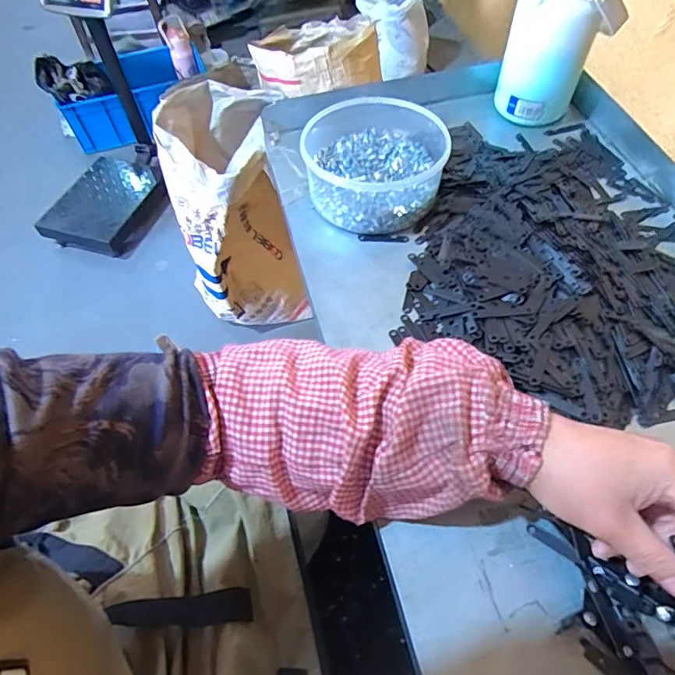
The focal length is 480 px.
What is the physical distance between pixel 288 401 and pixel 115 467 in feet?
0.351

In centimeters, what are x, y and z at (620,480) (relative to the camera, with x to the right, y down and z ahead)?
(15.3, 7.8, 25.8)

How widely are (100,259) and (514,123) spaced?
1.486 meters

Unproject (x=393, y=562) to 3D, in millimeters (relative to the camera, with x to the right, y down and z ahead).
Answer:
(38, 154, 325)

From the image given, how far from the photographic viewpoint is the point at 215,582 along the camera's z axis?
1.631 feet

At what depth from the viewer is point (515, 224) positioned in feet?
1.550

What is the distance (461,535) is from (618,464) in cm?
12.0

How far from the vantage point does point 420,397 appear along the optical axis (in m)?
0.293

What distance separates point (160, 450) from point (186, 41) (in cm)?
225.7

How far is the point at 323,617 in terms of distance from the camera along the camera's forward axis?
0.750m

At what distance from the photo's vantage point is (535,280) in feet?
1.401

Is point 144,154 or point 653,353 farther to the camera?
point 144,154

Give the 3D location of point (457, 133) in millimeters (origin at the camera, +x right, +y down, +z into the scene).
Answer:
(150, -253, 590)

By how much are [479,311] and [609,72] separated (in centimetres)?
154.1

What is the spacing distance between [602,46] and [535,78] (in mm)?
1250

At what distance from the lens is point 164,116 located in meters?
1.079

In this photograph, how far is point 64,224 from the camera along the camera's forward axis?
156.3 cm

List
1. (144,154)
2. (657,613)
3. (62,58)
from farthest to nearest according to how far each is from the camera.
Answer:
(62,58)
(144,154)
(657,613)

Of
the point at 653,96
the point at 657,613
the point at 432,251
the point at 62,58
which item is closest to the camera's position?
the point at 657,613

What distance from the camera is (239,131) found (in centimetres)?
120.8

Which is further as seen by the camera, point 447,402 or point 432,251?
point 432,251

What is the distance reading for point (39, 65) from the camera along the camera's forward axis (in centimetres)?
169.3

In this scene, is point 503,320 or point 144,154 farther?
point 144,154
